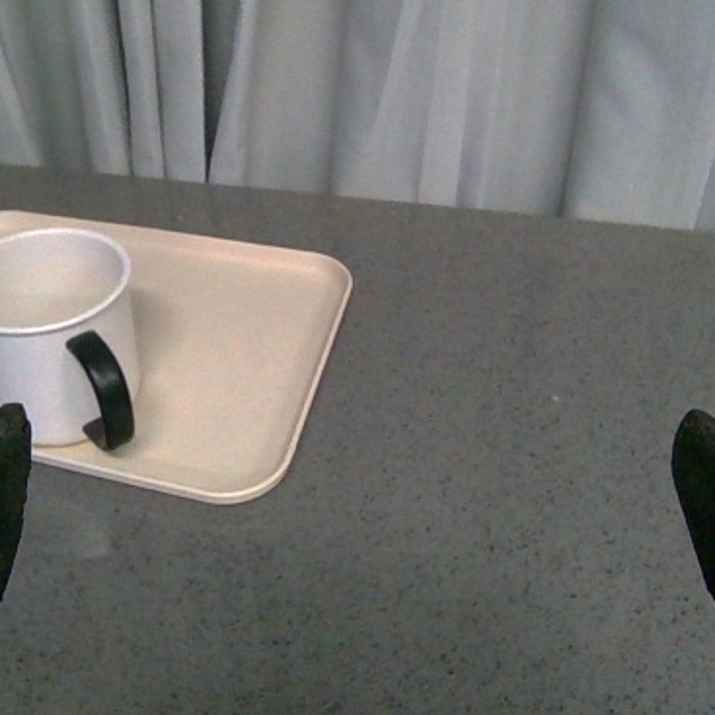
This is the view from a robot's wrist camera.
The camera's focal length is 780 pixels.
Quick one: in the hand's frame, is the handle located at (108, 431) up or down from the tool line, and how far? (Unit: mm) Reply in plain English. For the arm to point straight at the handle located at (108, 431), its up/down shift in gripper coordinates is 194 millimeters down.
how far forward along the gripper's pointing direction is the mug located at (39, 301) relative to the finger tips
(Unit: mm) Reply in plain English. The mug located at (39, 301) lies ahead of the gripper tips, along the gripper axis, by 307 millimeters.
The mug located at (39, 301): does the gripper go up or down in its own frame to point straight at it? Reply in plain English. In gripper coordinates, pointing straight at the mug located at (39, 301) requires the gripper to move down.
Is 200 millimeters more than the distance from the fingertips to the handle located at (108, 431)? No
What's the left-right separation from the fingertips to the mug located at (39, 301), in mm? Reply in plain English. Laterally, the mug located at (39, 301) lies away from the gripper tips by 156 millimeters left.
